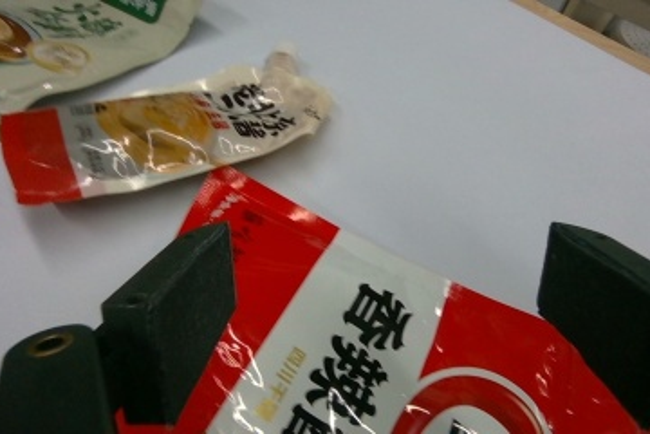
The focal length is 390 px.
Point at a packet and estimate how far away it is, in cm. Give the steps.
Location: (121, 145)
Opposite edges: (8, 168), (324, 89)
Apparent size = √((324 − 8)² + (168 − 89)²) = 326 px
Real size ≈ 16.0 cm
Depth = focal length × real size / apparent size = 390 × 16.0 / 326 = 19.1 cm
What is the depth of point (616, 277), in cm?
7.4
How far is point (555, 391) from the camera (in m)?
0.152
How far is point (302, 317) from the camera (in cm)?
15.0
